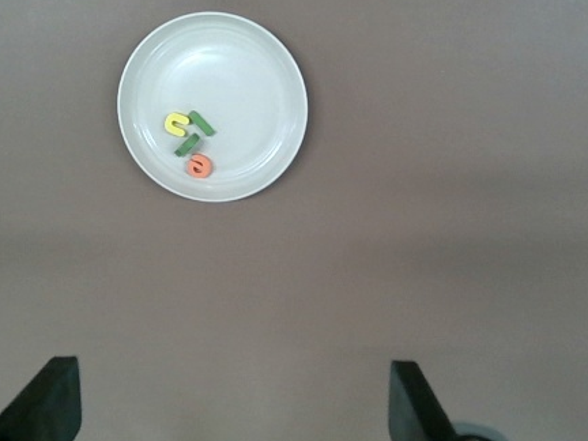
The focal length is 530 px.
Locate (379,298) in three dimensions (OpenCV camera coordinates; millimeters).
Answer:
(100, 92, 637)

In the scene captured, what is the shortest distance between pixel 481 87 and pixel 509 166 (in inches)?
3.75

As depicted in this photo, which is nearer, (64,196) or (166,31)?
(166,31)

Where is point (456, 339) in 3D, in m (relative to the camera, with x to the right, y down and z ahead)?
(0.196, 0.143, 0.656)

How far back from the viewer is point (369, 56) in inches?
21.71

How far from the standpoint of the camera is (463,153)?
1.919 ft

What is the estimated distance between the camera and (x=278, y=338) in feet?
2.139

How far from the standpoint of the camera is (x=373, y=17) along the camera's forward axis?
0.539 m

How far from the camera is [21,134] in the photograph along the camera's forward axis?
569 millimetres

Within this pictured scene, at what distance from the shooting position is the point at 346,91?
0.562 m

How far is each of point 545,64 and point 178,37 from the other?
0.389 metres

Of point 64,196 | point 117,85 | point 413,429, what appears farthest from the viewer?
point 64,196

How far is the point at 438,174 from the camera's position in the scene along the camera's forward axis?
0.592 m

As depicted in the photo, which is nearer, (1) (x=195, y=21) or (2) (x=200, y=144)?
(1) (x=195, y=21)

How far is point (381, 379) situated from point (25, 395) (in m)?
0.590

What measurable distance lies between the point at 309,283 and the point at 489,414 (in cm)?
28.9

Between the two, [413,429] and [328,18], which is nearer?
[413,429]

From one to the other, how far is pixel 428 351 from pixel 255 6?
1.481ft

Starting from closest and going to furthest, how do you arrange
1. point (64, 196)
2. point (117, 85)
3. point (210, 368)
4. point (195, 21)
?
1. point (195, 21)
2. point (117, 85)
3. point (64, 196)
4. point (210, 368)

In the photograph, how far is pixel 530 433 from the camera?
2.290 ft

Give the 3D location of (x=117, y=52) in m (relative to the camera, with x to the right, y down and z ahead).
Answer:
(-0.189, -0.180, 0.544)

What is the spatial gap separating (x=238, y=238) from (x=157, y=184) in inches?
4.41

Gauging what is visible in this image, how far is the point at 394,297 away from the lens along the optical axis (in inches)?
25.08
